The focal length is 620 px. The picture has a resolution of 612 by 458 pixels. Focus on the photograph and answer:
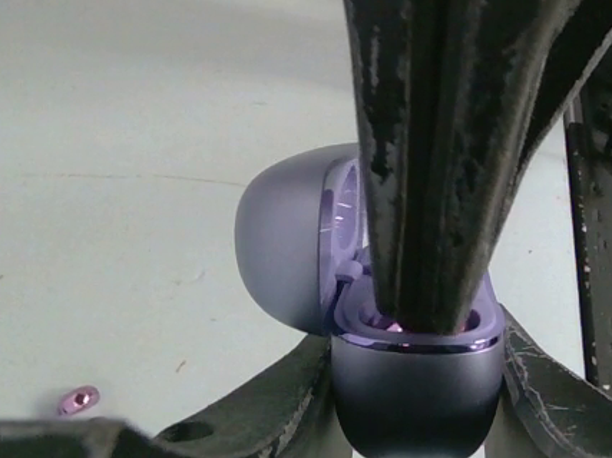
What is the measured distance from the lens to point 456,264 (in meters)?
0.07

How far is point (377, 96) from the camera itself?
64 mm

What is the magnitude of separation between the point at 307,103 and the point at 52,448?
1.378ft

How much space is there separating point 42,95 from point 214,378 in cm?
21.4

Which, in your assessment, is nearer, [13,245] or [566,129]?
[13,245]

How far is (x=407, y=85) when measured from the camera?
6.2 cm

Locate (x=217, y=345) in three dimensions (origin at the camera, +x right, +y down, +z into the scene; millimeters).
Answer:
(-47, 65, 357)

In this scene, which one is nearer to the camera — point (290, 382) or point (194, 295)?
point (290, 382)

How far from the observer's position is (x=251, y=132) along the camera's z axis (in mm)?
429

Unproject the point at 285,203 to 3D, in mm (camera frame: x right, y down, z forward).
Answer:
(-2, -4, 93)

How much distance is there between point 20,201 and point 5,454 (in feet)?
1.24

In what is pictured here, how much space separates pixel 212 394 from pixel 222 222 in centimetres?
10.5

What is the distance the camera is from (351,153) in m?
0.11

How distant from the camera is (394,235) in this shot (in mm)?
73

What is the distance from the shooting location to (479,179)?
0.214ft

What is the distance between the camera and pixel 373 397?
0.09 metres

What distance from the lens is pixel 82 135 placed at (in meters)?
0.41

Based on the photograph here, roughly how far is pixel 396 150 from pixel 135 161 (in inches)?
14.25

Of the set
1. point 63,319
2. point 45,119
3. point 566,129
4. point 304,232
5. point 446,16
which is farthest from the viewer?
point 566,129

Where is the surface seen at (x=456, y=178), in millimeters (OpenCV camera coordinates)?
(16, -6, 66)

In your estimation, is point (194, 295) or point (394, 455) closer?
point (394, 455)

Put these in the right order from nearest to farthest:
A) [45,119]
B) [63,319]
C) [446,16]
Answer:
[446,16]
[63,319]
[45,119]

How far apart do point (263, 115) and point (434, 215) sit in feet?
1.24
